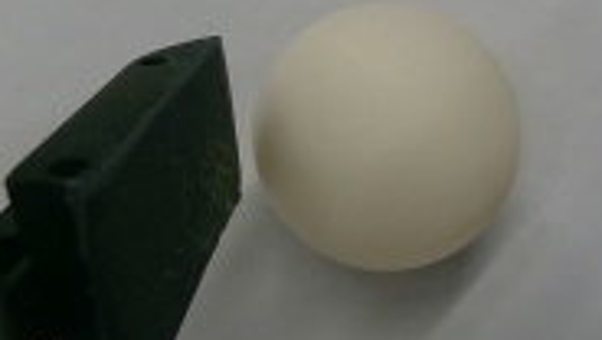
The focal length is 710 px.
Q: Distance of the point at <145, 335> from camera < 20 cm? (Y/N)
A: Y.
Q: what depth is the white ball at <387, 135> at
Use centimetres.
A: 9.1 cm.
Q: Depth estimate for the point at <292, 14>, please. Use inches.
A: 5.4 in.
